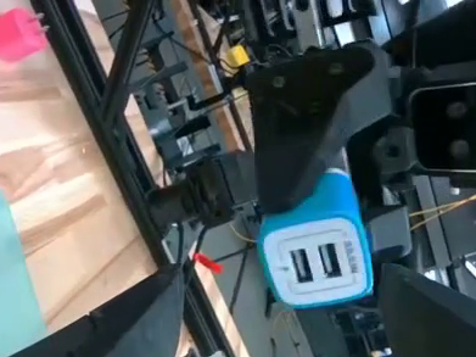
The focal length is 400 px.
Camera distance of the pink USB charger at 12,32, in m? 0.361 metres
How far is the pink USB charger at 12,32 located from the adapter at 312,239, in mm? 382 millimetres
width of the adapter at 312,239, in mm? 32 millimetres
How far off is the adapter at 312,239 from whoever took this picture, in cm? 11.8 centimetres
